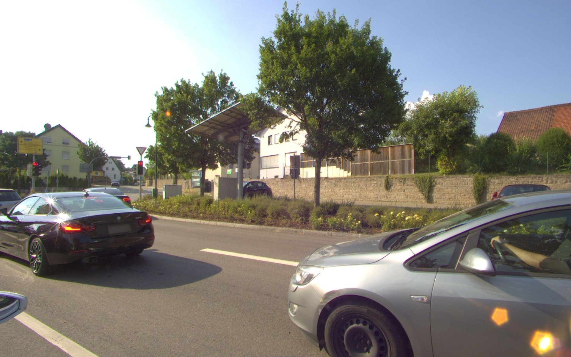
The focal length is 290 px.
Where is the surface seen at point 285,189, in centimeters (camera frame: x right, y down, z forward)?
(-2, 57, 3282)

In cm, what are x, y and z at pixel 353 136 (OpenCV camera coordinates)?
(255, -174, 1110)

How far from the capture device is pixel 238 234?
9.21m

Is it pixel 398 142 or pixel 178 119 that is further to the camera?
pixel 398 142

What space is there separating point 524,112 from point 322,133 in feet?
126

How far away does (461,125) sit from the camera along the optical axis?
740 inches

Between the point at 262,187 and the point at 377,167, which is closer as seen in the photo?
the point at 262,187

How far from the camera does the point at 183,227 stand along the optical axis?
10.7m

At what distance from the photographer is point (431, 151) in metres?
20.8

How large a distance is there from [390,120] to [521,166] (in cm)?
1463

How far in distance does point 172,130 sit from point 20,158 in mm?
39635

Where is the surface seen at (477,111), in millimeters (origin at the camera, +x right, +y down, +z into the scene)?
(13763, -5001, 20956)

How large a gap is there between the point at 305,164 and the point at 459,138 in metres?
17.4

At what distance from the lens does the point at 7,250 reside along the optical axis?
6468 mm

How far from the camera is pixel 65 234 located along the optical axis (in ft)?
15.5

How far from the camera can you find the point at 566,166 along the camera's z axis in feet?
55.1

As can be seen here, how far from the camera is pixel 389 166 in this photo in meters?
25.9

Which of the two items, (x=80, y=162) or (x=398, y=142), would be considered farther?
(x=80, y=162)

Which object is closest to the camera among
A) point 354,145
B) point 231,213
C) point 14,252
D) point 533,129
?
point 14,252

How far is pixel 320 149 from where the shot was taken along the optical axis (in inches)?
423

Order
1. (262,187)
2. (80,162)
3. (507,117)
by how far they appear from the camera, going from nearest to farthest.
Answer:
(262,187), (507,117), (80,162)

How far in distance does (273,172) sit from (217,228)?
31790mm

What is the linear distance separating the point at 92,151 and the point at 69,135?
40.3ft
